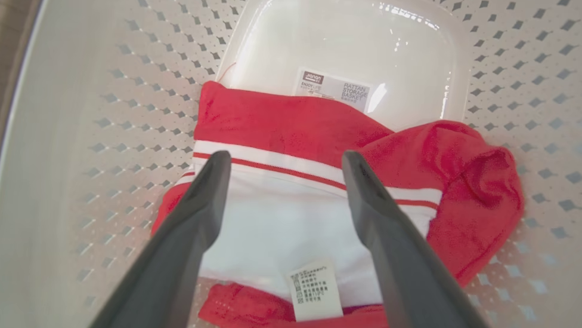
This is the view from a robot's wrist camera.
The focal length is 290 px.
Edge to edge, the care tag spans 26 mm.
The estimated distance from the red garment to the care tag is 43 mm.
The z-distance from the camera to the red garment is 170 mm.
